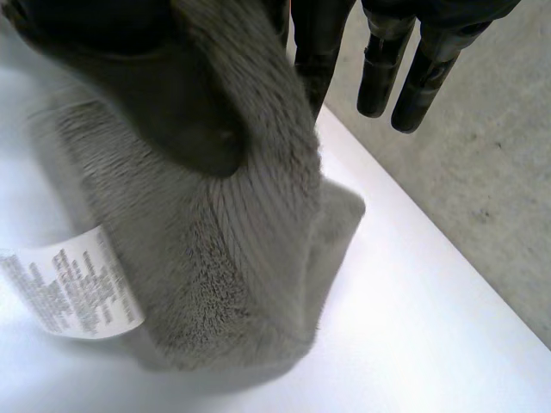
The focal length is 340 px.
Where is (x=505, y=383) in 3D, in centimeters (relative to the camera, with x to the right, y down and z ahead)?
(26.8, 20.7, 38.7)

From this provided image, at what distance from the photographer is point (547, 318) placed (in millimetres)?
532

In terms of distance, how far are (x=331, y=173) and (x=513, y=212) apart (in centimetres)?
31.4

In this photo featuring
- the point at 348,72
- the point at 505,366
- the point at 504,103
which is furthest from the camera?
the point at 348,72

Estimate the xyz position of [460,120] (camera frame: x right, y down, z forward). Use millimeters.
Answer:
(331, -146, 594)

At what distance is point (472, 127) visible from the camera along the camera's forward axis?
58.3 centimetres

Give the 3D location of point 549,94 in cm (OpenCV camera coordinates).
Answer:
(42.3, -16.7, 51.3)

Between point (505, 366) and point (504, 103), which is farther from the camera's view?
point (504, 103)

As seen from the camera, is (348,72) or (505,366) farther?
(348,72)

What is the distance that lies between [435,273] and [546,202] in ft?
0.73

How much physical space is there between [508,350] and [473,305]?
0.07 m

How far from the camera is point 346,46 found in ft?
2.38

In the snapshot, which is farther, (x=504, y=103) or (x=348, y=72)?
(x=348, y=72)

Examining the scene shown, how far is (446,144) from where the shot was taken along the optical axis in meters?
0.61

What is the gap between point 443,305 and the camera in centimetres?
43.0

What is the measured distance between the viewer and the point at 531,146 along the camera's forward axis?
531 millimetres

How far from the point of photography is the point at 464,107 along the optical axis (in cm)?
58.9

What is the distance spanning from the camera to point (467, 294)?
19.50 inches

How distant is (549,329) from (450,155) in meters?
0.32

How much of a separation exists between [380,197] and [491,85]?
0.863ft

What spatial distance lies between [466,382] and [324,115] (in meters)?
0.53

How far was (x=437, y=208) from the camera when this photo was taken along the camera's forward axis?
62.8 cm

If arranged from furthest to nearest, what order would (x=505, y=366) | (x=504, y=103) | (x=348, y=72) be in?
1. (x=348, y=72)
2. (x=504, y=103)
3. (x=505, y=366)
